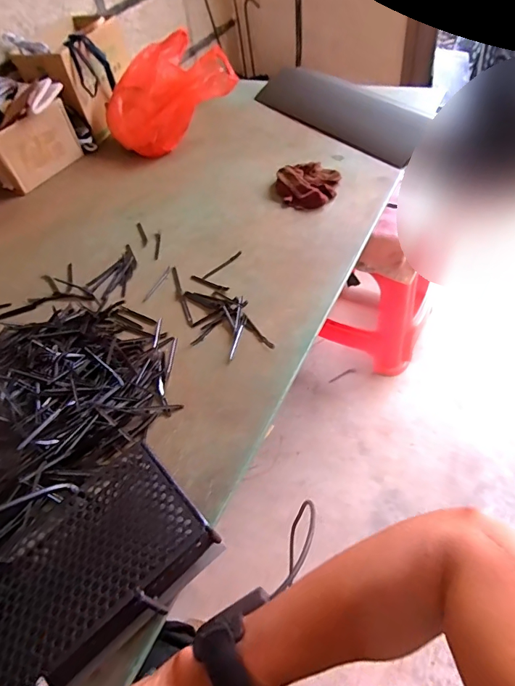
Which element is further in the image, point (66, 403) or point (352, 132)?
point (352, 132)

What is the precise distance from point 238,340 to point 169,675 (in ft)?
1.538

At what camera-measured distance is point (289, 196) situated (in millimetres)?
920

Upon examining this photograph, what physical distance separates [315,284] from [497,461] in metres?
0.713

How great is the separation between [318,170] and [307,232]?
0.195 meters

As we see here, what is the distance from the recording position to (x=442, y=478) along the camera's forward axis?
1.048 meters

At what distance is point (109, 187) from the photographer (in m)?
1.062

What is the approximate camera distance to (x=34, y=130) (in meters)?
1.086

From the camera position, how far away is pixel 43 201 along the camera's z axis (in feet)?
3.484

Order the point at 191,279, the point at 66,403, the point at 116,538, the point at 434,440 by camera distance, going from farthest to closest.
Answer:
the point at 434,440 → the point at 191,279 → the point at 66,403 → the point at 116,538

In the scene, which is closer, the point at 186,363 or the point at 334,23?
the point at 186,363

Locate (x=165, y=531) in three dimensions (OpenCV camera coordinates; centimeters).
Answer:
(-9.5, 19.4, 43.0)

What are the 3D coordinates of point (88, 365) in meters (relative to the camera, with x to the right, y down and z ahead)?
(-0.263, 0.034, 0.651)

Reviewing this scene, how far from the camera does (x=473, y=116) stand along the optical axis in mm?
1163

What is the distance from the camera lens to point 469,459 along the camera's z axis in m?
1.067

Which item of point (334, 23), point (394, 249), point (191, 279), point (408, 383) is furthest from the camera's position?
point (334, 23)

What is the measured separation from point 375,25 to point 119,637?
217.9 cm

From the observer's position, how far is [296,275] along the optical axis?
30.12 inches

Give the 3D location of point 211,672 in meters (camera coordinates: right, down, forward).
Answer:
(-0.030, 0.215, 0.273)

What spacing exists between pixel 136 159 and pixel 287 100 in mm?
529

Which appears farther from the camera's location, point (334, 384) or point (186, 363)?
point (334, 384)

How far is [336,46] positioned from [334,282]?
158.1 cm

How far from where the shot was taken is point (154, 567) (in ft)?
1.360
